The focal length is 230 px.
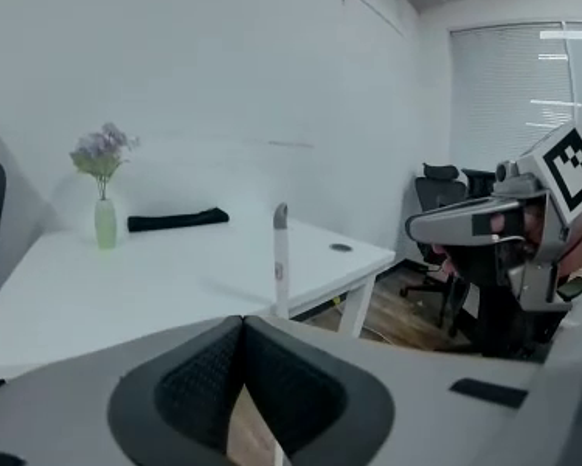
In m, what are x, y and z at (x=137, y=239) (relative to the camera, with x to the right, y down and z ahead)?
(-0.427, 0.028, 0.571)

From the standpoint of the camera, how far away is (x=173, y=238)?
618mm

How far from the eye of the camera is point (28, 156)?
1.324 ft

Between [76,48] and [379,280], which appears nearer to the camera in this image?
[76,48]

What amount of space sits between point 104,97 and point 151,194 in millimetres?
365

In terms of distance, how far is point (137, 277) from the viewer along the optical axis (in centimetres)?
39.7

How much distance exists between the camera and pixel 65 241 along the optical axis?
47.4cm

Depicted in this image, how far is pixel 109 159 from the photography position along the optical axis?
43.9 cm

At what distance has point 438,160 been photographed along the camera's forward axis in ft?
6.706

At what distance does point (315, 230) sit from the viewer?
2.715 ft

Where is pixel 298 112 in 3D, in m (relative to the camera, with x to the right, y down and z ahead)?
(0.052, -0.564, 1.031)

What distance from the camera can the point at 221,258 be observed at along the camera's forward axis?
53.6cm

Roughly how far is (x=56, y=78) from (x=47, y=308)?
67.7 cm

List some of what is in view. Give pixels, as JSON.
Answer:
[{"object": "broom handle", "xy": [280, 253]}]

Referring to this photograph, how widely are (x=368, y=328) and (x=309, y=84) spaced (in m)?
1.478

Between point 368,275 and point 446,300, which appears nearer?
point 368,275

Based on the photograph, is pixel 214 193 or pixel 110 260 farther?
pixel 214 193

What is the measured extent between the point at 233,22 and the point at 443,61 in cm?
210.5
